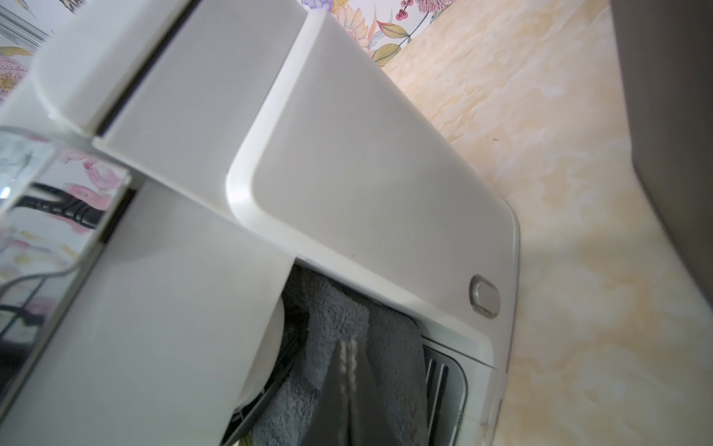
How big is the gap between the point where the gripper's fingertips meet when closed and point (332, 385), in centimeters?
2.6

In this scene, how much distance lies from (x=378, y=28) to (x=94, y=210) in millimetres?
550

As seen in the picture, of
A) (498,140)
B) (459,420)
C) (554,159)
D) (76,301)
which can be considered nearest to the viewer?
(76,301)

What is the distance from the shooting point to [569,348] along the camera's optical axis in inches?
5.63

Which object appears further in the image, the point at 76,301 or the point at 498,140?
the point at 498,140

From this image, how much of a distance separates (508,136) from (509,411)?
0.660 ft

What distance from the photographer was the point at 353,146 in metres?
0.105

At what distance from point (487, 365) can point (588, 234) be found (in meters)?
0.101

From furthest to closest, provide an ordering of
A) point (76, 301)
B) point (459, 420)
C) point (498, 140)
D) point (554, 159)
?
point (498, 140) > point (554, 159) > point (459, 420) > point (76, 301)

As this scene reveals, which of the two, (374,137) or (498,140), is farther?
(498,140)

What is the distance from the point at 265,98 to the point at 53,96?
2.23 inches

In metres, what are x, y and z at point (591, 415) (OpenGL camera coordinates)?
(0.124, -0.096, -0.127)

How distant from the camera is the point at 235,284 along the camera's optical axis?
0.308 ft

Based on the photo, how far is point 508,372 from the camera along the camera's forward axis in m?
0.158

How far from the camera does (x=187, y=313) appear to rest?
0.282 ft

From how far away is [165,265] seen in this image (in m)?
0.084

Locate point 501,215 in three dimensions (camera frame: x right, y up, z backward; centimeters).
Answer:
(11.0, -0.1, -17.9)

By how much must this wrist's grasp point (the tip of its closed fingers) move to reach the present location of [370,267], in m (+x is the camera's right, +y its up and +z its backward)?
(0.009, 0.030, -0.009)

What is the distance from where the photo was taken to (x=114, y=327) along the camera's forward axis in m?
0.076

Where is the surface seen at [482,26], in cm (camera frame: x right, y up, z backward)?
(17.6, 22.8, -32.6)

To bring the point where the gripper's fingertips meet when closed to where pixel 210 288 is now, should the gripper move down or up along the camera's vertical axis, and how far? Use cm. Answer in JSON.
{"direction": "up", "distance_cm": 2.6}

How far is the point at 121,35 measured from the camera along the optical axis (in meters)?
0.074

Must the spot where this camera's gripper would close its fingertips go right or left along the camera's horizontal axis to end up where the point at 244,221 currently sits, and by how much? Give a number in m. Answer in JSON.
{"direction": "left", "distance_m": 0.035}

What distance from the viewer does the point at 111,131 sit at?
7.1 cm

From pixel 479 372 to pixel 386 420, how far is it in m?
0.120

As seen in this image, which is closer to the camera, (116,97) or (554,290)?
(116,97)

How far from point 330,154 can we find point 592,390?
0.576 feet
